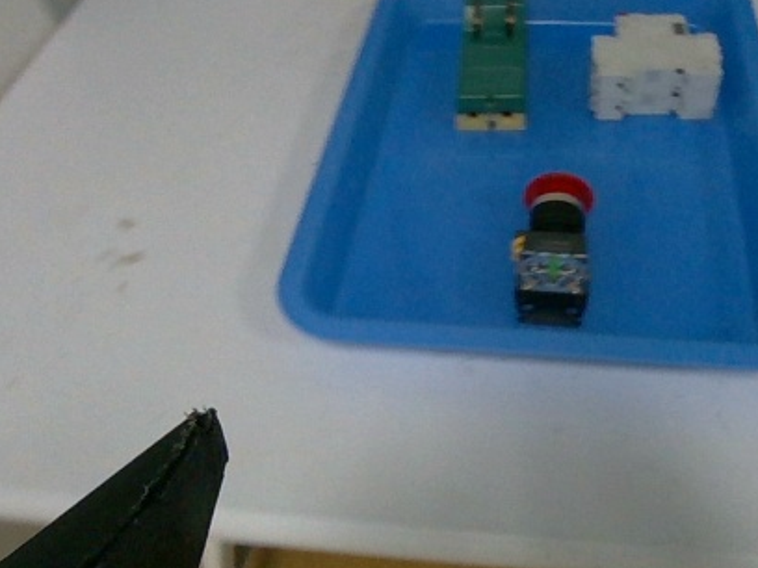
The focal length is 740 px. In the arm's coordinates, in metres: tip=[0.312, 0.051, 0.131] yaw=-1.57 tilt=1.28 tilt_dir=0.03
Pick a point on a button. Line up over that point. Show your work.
Button: at (558, 244)
Where the gripper would land: below the picture
Gap right in the picture ≈ 0.036 m
Gap up in the picture ≈ 0.212 m
Picture right, in the arm's axes = (cos(yaw), sin(yaw)) = (cos(-1.57), sin(-1.57)) = (0.001, -1.000)
Picture up, in the arm's axes = (-sin(yaw), cos(yaw)) = (1.000, 0.001)
Move = gap right · picture right + gap up · picture up = 0.036 · (0.001, -1.000) + 0.212 · (1.000, 0.001) = (0.212, -0.036) m
New position = tip + move = (0.312, 0.051) + (0.212, -0.036) = (0.524, 0.015) m
Distance to move = √(0.212² + (-0.036)²) = 0.215 m
Lined up before the move (within 0.02 m)? 0.215 ≥ 0.02, so no
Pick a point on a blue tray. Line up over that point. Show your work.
Blue tray: at (353, 275)
Where the gripper would land: below the picture
Gap right in the picture ≈ -0.076 m
Gap up in the picture ≈ 0.227 m
Picture right, in the arm's axes = (cos(yaw), sin(yaw)) = (cos(-1.57), sin(-1.57)) = (0.001, -1.000)
Picture up, in the arm's axes = (-sin(yaw), cos(yaw)) = (1.000, 0.001)
Move = gap right · picture right + gap up · picture up = -0.076 · (0.001, -1.000) + 0.227 · (1.000, 0.001) = (0.227, 0.076) m
New position = tip + move = (0.312, 0.051) + (0.227, 0.076) = (0.539, 0.127) m
Distance to move = √(0.227² + 0.076²) = 0.239 m
Lined up before the move (within 0.02 m)? 0.239 ≥ 0.02, so no
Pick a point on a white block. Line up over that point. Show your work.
White block: at (654, 73)
Where the gripper would land: below the picture
Gap right in the picture ≈ 0.109 m
Gap up in the picture ≈ 0.352 m
Picture right, in the arm's axes = (cos(yaw), sin(yaw)) = (cos(-1.57), sin(-1.57)) = (0.001, -1.000)
Picture up, in the arm's axes = (-sin(yaw), cos(yaw)) = (1.000, 0.001)
Move = gap right · picture right + gap up · picture up = 0.109 · (0.001, -1.000) + 0.352 · (1.000, 0.001) = (0.352, -0.109) m
New position = tip + move = (0.312, 0.051) + (0.352, -0.109) = (0.664, -0.058) m
Distance to move = √(0.352² + (-0.109)²) = 0.368 m
Lined up before the move (within 0.02 m)? 0.368 ≥ 0.02, so no
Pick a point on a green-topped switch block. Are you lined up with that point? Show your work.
Green-topped switch block: at (493, 69)
Where the gripper would land: below the picture
Gap right in the picture ≈ 0.009 m
Gap up in the picture ≈ 0.375 m
Picture right, in the arm's axes = (cos(yaw), sin(yaw)) = (cos(-1.57), sin(-1.57)) = (0.001, -1.000)
Picture up, in the arm's axes = (-sin(yaw), cos(yaw)) = (1.000, 0.001)
Move = gap right · picture right + gap up · picture up = 0.009 · (0.001, -1.000) + 0.375 · (1.000, 0.001) = (0.375, -0.009) m
New position = tip + move = (0.312, 0.051) + (0.375, -0.009) = (0.687, 0.042) m
Distance to move = √(0.375² + (-0.009)²) = 0.375 m
Lined up (within 0.02 m)? 0.375 ≥ 0.02, so no
